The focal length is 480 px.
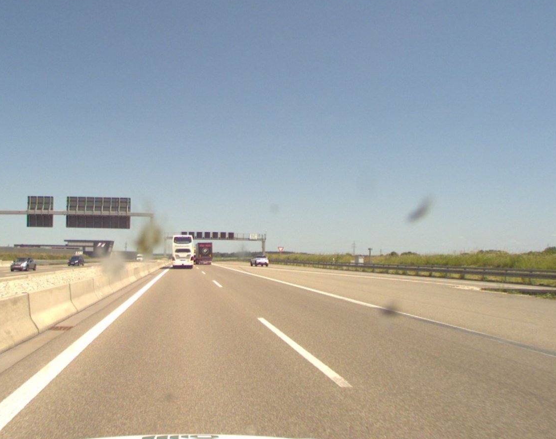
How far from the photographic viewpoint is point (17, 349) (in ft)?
23.4

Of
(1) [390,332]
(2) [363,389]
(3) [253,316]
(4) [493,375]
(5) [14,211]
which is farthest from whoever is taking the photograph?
(5) [14,211]

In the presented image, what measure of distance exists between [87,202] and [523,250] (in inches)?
1925

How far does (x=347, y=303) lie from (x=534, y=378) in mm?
9463

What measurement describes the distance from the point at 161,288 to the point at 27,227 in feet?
156

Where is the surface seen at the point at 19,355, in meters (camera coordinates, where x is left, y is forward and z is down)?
(4.02, 6.72, 2.08)

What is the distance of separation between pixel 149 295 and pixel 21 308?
1048 cm

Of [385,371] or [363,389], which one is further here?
[385,371]

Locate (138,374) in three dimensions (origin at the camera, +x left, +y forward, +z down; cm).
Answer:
(181, 585, 197)

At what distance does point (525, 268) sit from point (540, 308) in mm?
23352

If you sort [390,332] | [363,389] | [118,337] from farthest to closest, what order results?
[390,332] → [118,337] → [363,389]

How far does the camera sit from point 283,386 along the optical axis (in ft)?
18.8

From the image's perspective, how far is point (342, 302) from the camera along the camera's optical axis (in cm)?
1654

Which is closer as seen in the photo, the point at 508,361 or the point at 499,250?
the point at 508,361

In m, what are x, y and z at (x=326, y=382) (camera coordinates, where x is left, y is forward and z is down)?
(-0.52, 5.93, 1.94)

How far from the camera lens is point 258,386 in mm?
5653

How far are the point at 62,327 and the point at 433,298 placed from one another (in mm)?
13195

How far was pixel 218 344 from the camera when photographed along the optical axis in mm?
8202

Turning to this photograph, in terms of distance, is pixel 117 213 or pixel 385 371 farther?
pixel 117 213

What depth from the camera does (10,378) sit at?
534 cm

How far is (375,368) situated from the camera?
6829 millimetres

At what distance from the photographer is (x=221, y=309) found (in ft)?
45.5

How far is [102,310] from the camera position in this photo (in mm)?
13016
